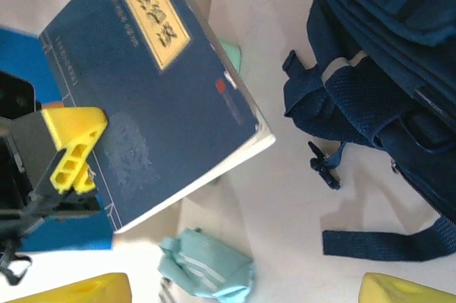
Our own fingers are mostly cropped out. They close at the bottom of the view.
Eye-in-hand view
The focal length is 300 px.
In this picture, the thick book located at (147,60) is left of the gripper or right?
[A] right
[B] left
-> B
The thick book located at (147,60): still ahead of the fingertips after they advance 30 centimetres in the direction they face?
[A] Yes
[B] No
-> B
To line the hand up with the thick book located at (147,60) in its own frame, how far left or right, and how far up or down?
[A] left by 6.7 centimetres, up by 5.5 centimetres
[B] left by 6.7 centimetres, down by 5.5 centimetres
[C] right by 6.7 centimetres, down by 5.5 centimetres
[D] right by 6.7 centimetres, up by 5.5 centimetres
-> A
